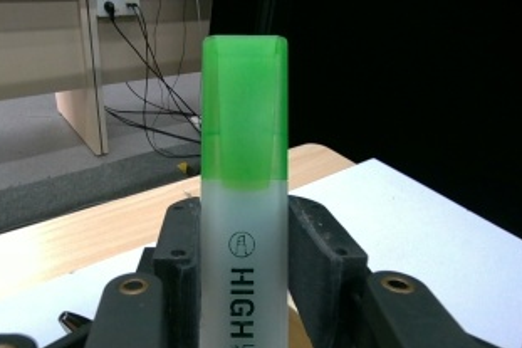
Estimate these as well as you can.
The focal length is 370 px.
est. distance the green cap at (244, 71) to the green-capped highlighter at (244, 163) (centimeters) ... 2
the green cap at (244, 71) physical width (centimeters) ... 2
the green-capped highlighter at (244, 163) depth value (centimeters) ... 9
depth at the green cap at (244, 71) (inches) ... 3
